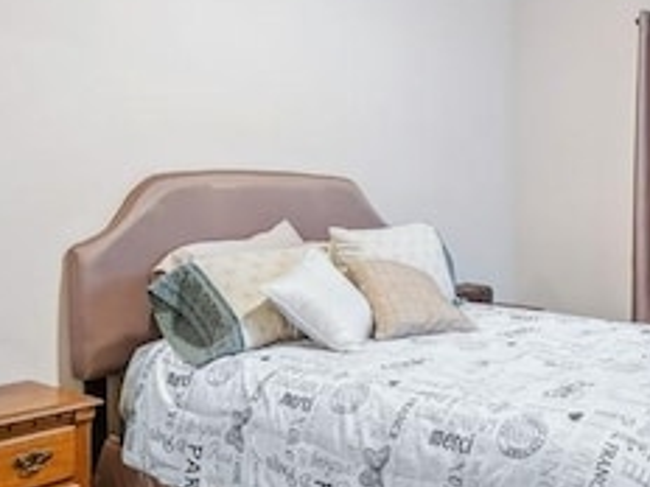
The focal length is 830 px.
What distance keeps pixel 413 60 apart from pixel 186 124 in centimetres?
144

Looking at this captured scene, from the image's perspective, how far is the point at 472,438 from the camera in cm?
197

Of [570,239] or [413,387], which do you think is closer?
[413,387]

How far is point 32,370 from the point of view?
3.06m

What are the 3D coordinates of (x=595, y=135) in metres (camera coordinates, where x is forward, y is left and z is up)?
(4.59, -1.56, 0.62)

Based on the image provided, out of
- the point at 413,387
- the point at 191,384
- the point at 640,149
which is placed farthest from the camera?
the point at 640,149

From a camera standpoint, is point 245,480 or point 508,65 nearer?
point 245,480

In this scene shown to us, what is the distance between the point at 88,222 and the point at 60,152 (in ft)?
0.88

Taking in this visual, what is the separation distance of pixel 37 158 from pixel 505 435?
193 centimetres

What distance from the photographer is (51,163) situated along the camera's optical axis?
3065mm

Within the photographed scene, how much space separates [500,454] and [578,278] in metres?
3.05

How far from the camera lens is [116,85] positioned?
3234 millimetres

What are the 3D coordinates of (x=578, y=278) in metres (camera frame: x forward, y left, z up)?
(4.74, -1.50, -0.20)

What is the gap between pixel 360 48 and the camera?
410 cm

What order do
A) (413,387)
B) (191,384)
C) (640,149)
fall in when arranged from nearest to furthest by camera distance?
(413,387), (191,384), (640,149)

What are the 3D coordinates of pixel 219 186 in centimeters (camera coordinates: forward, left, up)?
(346, 40, 24)

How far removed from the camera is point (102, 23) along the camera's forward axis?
10.4 ft

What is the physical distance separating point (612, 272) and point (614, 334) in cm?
181

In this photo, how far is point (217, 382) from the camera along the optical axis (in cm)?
266

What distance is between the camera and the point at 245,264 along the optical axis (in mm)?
3018

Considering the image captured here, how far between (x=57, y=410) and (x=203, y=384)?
16.7 inches

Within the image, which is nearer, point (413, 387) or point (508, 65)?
point (413, 387)

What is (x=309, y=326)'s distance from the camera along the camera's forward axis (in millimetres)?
2816
